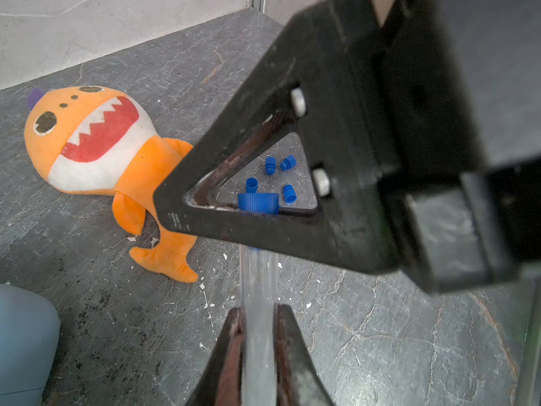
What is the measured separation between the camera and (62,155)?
7.82 inches

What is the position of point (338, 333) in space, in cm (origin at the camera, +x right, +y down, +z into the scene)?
(6.7, 12.2, 23.6)

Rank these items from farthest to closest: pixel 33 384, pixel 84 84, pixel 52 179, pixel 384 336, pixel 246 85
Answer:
pixel 84 84 → pixel 384 336 → pixel 52 179 → pixel 33 384 → pixel 246 85

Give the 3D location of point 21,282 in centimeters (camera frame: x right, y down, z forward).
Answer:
(-24.2, 7.2, 21.3)

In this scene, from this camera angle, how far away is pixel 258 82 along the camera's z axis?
6.3 cm

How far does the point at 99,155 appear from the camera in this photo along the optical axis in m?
0.207

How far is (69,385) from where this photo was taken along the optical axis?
0.186 m

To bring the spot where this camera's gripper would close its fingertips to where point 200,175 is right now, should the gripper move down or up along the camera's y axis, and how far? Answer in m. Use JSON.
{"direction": "up", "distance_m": 0.056}

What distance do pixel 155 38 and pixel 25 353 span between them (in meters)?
0.511

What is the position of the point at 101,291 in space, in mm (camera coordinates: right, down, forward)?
(-168, 81, 220)

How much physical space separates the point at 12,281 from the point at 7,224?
2.54 inches

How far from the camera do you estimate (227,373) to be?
0.063 metres

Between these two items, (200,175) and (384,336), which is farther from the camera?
(384,336)

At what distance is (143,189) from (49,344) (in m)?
0.132

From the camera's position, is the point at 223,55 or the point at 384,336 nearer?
the point at 384,336

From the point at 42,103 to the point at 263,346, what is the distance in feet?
0.946

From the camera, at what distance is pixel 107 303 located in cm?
21.6

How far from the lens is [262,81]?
6.2cm

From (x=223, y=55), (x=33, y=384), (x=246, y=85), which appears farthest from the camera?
(x=223, y=55)

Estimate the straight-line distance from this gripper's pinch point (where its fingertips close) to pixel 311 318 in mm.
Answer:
162

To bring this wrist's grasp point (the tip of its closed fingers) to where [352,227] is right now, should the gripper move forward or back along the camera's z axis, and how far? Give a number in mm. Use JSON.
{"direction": "back", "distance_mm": 40}

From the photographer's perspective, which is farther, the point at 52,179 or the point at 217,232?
the point at 52,179

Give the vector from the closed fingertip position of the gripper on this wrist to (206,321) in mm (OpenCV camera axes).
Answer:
(-59, 61, 125)

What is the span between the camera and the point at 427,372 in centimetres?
23.2

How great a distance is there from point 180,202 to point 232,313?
4.4cm

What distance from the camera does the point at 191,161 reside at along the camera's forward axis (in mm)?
78
